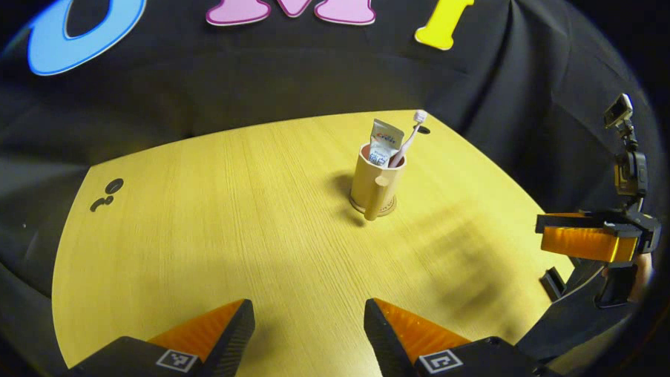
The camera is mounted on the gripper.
What's the camera's distance to pixel x=276, y=161? (in cm)
Answer:
Estimated at 49.9 centimeters.
Give the pixel coordinates of a coaster.
Answer:
x=388, y=208
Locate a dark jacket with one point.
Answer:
I can't answer that: there isn't a dark jacket in the photo.
As seen in the photo, which lies farther from the camera: pixel x=462, y=188 or pixel x=449, y=294?
Answer:
It's pixel x=462, y=188.
